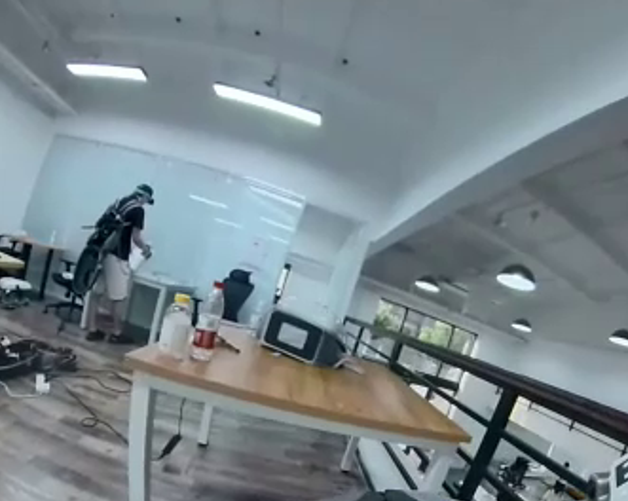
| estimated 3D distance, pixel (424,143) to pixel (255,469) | 3.80 m |
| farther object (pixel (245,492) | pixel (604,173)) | pixel (604,173) |
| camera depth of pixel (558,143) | 1.15 m |
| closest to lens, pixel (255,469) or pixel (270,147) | pixel (255,469) |
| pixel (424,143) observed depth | 3.53 m |
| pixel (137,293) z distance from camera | 3.98 m |
